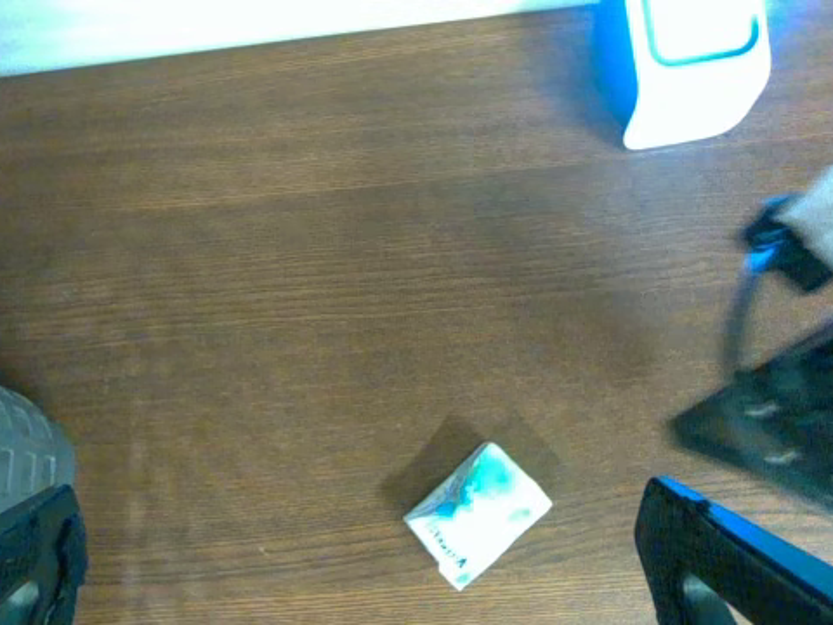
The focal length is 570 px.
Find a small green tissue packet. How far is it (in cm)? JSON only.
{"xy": [488, 502], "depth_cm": 33.4}
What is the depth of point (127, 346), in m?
0.415
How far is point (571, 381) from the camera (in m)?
0.385
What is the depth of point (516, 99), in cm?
45.3
